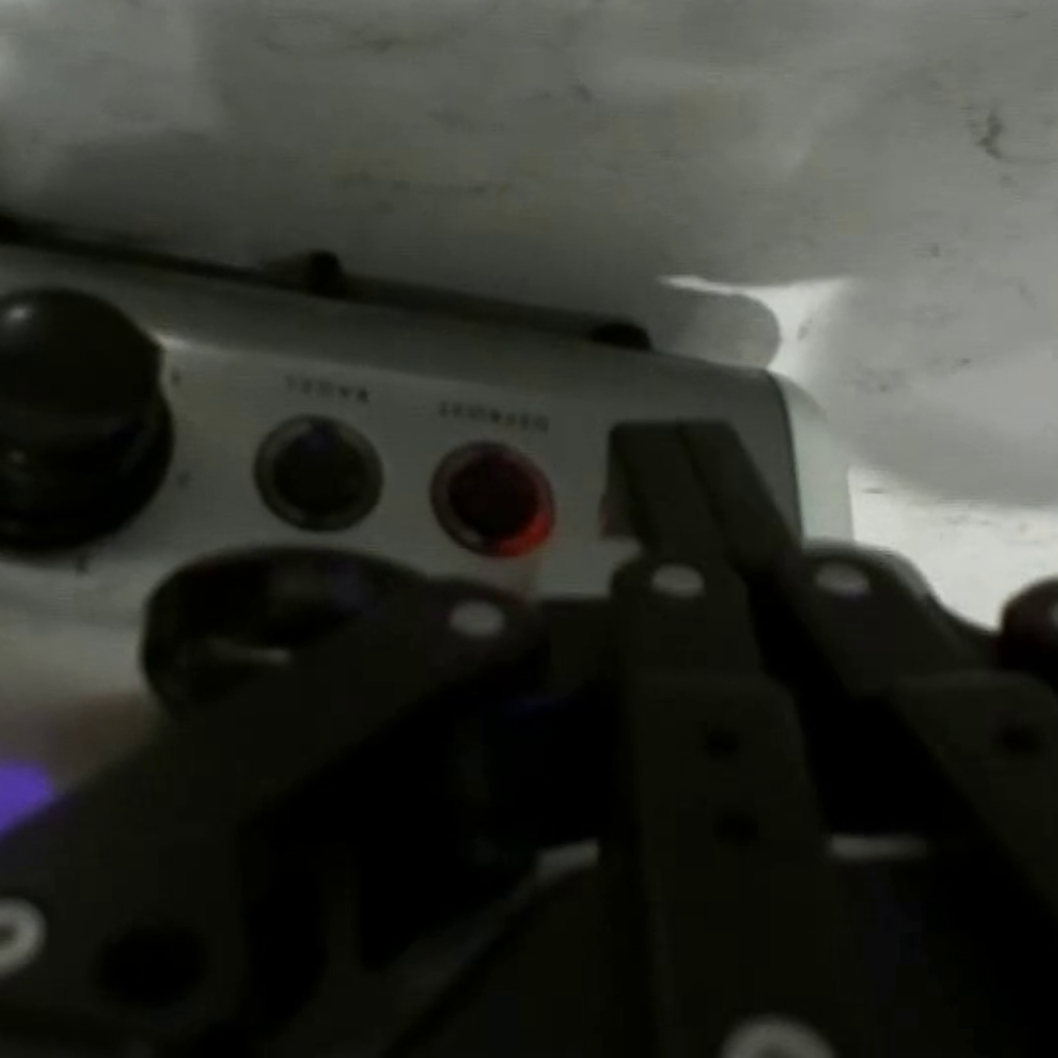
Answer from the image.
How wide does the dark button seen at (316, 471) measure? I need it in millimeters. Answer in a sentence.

The true width of the dark button seen at (316, 471) is 16 mm.

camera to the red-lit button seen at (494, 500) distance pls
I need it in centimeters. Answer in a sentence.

The camera sees the red-lit button seen at (494, 500) at a depth of 18.9 cm.

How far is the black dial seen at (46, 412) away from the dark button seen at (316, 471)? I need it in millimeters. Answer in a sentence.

The dark button seen at (316, 471) lies at a distance from the black dial seen at (46, 412) of about 39 mm.

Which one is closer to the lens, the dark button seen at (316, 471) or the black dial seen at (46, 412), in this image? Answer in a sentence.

In the comparison between the dark button seen at (316, 471) and the black dial seen at (46, 412), the closer to the camera is the black dial.

